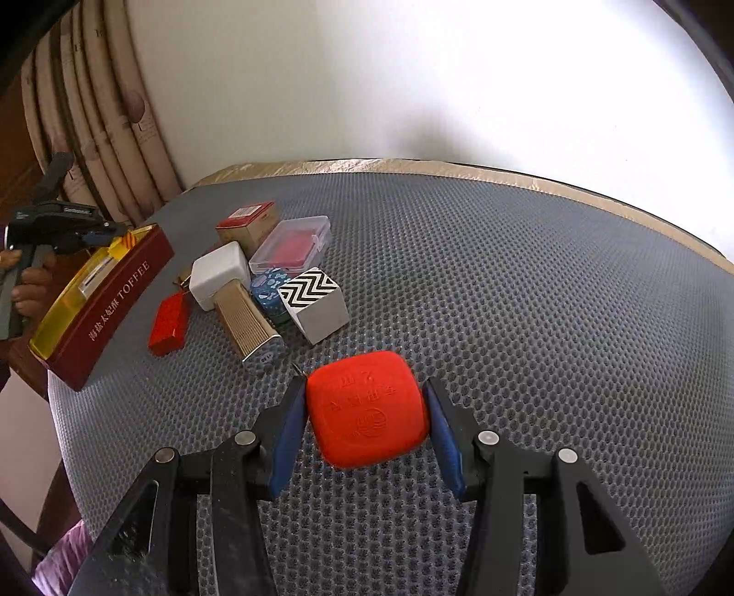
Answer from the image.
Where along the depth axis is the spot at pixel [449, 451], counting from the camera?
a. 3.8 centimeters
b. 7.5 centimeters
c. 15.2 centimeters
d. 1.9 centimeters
b.
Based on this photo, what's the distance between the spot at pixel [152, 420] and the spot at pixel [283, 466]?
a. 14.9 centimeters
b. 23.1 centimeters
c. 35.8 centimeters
a.
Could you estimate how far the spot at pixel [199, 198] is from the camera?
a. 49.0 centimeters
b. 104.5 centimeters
a.
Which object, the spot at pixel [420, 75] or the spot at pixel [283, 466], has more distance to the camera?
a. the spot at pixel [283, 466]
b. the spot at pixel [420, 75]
b.
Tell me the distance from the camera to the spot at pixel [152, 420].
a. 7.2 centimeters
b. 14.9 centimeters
b.
